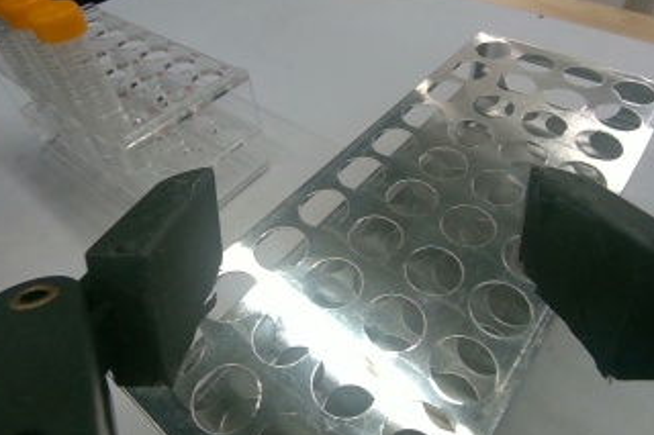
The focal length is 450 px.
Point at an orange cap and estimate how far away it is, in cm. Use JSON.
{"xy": [58, 21], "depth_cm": 18.6}
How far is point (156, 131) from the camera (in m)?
0.211
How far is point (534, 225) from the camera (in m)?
0.093
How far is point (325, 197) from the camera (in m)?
0.172
